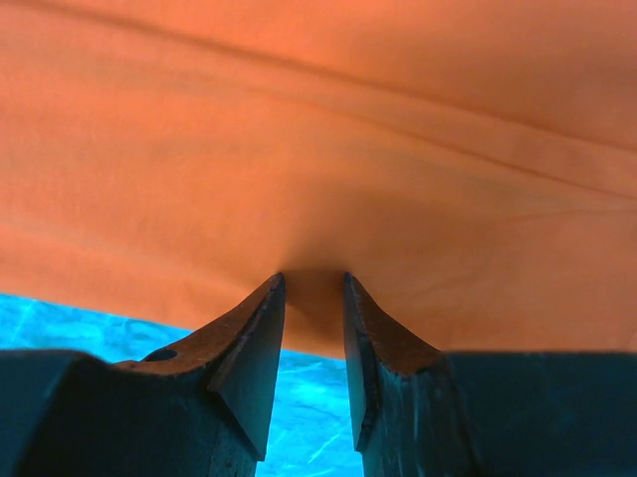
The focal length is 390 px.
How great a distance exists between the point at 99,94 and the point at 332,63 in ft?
0.24

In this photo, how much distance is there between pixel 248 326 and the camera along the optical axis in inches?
3.69

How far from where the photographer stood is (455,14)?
106 mm

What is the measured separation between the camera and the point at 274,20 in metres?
0.11

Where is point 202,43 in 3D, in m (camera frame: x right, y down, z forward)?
(-0.035, -0.055, 0.111)

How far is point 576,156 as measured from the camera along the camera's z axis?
4.87 inches

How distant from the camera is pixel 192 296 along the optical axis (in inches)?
6.17

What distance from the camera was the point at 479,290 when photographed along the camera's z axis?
0.494ft

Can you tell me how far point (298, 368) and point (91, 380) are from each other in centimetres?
14.8

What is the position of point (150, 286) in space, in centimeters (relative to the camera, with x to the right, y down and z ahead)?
(-7.0, 2.0, 15.6)

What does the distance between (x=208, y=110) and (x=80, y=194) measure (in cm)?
5.7

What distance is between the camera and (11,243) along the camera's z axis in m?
0.15

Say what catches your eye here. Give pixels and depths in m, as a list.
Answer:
- smooth orange cloth [318, 129]: 0.124 m

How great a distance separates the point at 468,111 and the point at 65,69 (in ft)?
0.40

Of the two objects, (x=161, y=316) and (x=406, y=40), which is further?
(x=161, y=316)

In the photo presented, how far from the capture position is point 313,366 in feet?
0.57

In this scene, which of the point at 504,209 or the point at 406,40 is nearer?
the point at 406,40

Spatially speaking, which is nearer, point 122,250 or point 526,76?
point 526,76
